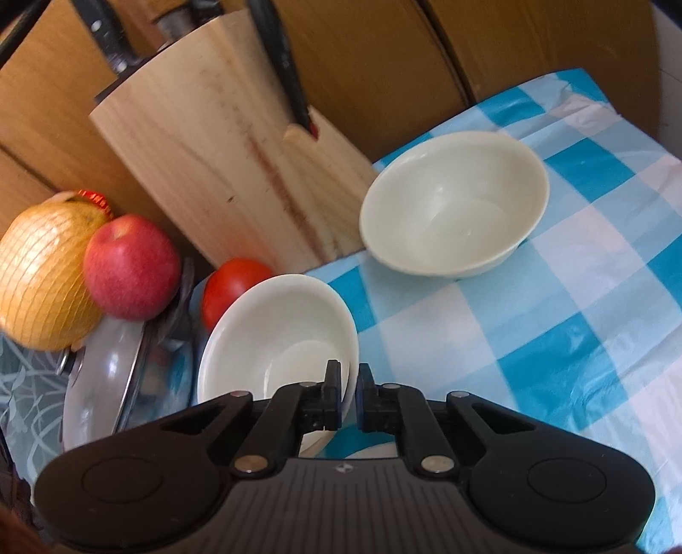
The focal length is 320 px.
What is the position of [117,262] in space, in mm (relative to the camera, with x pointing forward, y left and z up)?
(178, 155, 23)

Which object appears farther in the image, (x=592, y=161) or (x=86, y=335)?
(x=86, y=335)

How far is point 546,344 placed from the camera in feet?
0.459

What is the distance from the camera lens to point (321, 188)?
0.658 ft

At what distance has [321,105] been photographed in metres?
0.241

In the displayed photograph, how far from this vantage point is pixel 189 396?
266 millimetres

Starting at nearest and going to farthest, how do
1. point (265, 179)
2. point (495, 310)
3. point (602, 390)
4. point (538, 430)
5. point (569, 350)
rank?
point (538, 430) → point (602, 390) → point (569, 350) → point (495, 310) → point (265, 179)

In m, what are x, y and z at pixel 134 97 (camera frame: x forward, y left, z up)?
(0.130, 0.124, 0.118)

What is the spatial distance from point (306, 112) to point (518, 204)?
0.145m

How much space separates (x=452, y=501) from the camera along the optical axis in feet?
0.146

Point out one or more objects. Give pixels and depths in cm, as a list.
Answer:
- wooden knife block (222, 141): 16.6 cm
- checked cloth (554, 341): 13.8 cm

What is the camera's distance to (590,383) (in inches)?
4.59

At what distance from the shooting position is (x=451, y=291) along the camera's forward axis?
18.8 cm

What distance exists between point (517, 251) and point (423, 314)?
0.237ft

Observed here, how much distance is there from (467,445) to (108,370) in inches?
10.59

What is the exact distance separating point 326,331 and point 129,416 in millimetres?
171

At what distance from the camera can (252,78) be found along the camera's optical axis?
0.137 m

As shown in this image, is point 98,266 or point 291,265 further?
point 291,265
